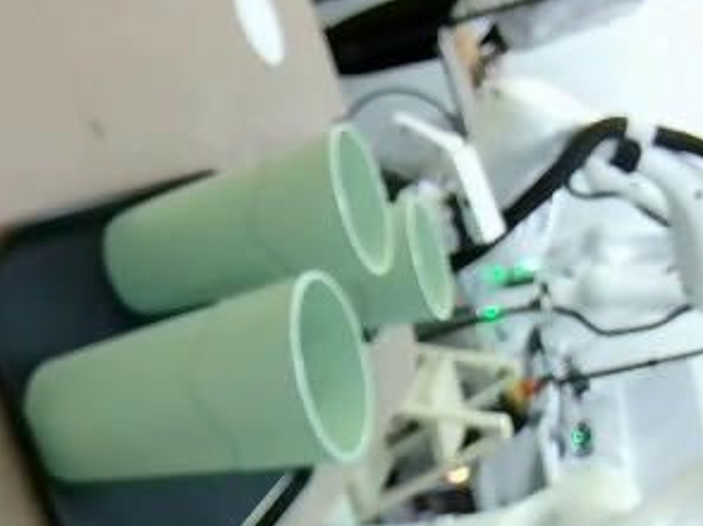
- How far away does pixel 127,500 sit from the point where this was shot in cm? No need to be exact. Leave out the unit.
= 48
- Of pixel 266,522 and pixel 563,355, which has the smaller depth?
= pixel 266,522
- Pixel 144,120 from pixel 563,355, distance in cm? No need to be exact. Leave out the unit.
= 258
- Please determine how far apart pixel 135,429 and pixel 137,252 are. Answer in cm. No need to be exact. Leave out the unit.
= 15
